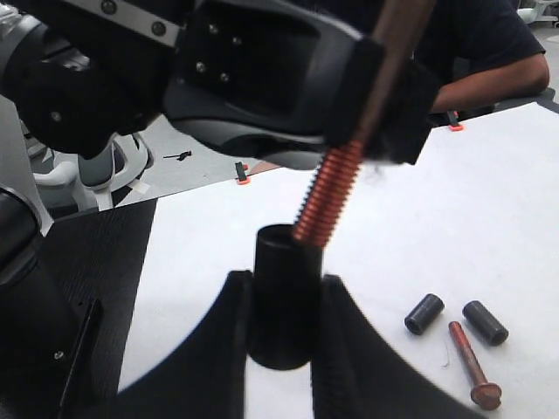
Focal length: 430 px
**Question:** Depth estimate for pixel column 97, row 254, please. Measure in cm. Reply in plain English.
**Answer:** In this image, the depth of pixel column 97, row 254 is roughly 55.2 centimeters.

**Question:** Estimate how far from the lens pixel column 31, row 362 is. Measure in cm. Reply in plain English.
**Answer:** Seen from the camera, pixel column 31, row 362 lies at a depth of 37.4 centimeters.

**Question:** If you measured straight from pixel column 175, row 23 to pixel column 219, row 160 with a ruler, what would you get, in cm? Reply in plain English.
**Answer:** The direct distance between pixel column 175, row 23 and pixel column 219, row 160 works out to 216.8 centimeters.

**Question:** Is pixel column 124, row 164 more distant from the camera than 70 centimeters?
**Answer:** yes

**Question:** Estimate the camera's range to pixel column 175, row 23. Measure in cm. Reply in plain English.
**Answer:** Looking through the camera, pixel column 175, row 23 is about 13.3 centimeters away.

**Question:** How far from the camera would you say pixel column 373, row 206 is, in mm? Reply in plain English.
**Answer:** Along the camera's viewing axis, pixel column 373, row 206 is 517 millimeters out.

